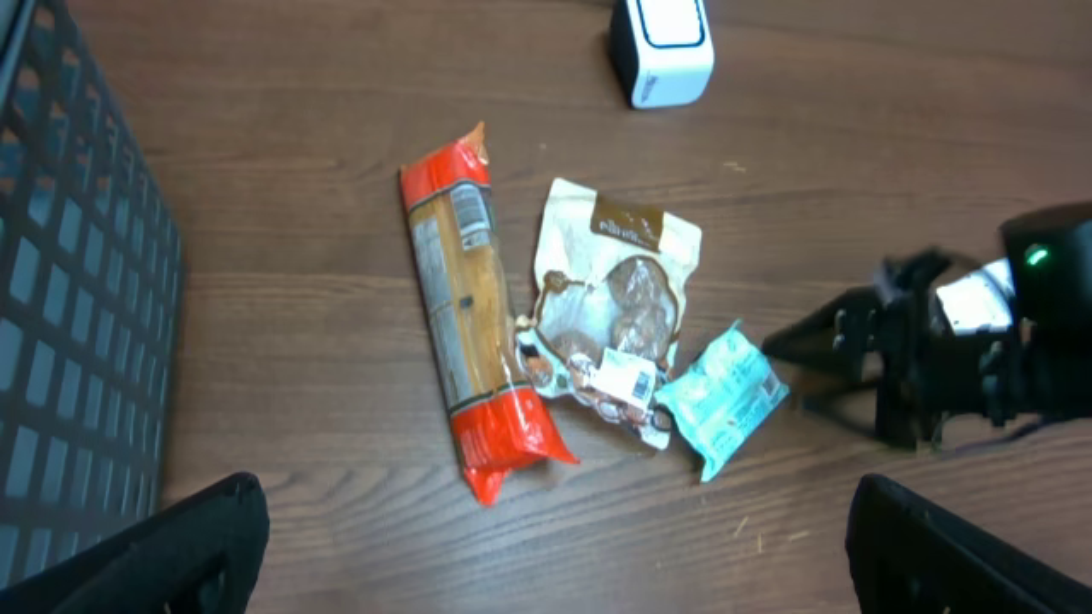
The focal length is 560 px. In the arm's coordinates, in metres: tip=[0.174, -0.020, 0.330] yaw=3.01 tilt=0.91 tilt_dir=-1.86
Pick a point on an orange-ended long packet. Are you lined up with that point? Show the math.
Orange-ended long packet: at (502, 423)
Spot straight below the gripper: (451, 551)
Gap right in the picture ≈ 0.027 m
Gap up in the picture ≈ 0.081 m
Picture right, in the arm's axes = (cos(yaw), sin(yaw)) = (cos(3.01), sin(3.01)) = (-0.991, 0.131)
Picture up, in the arm's axes = (-sin(yaw), cos(yaw)) = (-0.131, -0.991)
Move = gap right × picture right + gap up × picture up = 0.027 × (-0.991, 0.131) + 0.081 × (-0.131, -0.991) = (-0.037, -0.077) m
Target = tip + move = (0.174, -0.020) + (-0.037, -0.077) = (0.137, -0.097) m
Distance to move = √((-0.037)² + (-0.077)²) = 0.085 m
Lined up (within 0.02 m)? 0.085 ≥ 0.02, so no
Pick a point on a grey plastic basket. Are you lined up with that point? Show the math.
Grey plastic basket: at (89, 232)
Spot straight below the gripper: (451, 551)
Gap right in the picture ≈ -0.193 m
Gap up in the picture ≈ 0.136 m
Picture right, in the arm's axes = (cos(yaw), sin(yaw)) = (cos(3.01), sin(3.01)) = (-0.991, 0.131)
Picture up, in the arm's axes = (-sin(yaw), cos(yaw)) = (-0.131, -0.991)
Move = gap right × picture right + gap up × picture up = -0.193 × (-0.991, 0.131) + 0.136 × (-0.131, -0.991) = (0.173, -0.160) m
Target = tip + move = (0.174, -0.020) + (0.173, -0.160) = (0.347, -0.180) m
Distance to move = √(0.173² + (-0.160)²) = 0.236 m
Lined up (within 0.02 m)? 0.236 ≥ 0.02, so no
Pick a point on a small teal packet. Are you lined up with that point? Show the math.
Small teal packet: at (722, 398)
Spot straight below the gripper: (451, 551)
Gap right in the picture ≈ 0.210 m
Gap up in the picture ≈ 0.118 m
Picture right, in the arm's axes = (cos(yaw), sin(yaw)) = (cos(3.01), sin(3.01)) = (-0.991, 0.131)
Picture up, in the arm's axes = (-sin(yaw), cos(yaw)) = (-0.131, -0.991)
Move = gap right × picture right + gap up × picture up = 0.210 × (-0.991, 0.131) + 0.118 × (-0.131, -0.991) = (-0.224, -0.089) m
Target = tip + move = (0.174, -0.020) + (-0.224, -0.089) = (-0.050, -0.109) m
Distance to move = √((-0.224)² + (-0.089)²) = 0.241 m
Lined up (within 0.02 m)? 0.241 ≥ 0.02, so no
